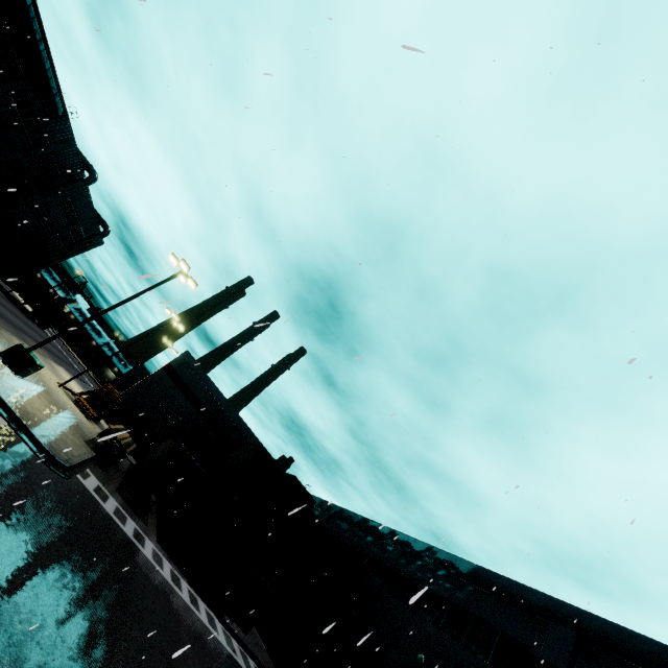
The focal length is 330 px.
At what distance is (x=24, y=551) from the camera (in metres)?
7.45

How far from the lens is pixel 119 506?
56.3ft

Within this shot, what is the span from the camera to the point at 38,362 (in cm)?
1719

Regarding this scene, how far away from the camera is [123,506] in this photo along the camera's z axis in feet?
59.0

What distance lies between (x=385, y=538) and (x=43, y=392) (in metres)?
24.5

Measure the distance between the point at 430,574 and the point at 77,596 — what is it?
1901 centimetres

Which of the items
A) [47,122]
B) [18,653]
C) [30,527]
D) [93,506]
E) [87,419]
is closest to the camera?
[18,653]

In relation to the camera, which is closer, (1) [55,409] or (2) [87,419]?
(1) [55,409]

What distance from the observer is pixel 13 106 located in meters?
30.8

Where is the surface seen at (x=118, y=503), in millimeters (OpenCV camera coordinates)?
(-11293, 8887, 17500)

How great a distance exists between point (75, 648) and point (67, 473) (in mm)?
8957

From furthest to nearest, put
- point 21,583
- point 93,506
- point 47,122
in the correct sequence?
point 47,122, point 93,506, point 21,583

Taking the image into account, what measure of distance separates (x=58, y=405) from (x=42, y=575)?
55.6ft

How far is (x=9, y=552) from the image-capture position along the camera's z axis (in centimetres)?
698

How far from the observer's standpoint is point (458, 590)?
18297mm

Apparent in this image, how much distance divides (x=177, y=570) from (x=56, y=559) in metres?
12.4

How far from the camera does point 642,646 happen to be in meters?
12.1

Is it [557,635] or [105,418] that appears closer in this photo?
[557,635]

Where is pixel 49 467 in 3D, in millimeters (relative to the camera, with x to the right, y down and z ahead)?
(-10525, 4924, 12359)

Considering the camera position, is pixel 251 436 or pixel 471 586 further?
pixel 251 436

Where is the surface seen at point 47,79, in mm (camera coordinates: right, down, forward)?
(-25145, -22305, 29312)

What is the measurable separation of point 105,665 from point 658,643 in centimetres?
1751

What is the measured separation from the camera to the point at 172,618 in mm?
12375
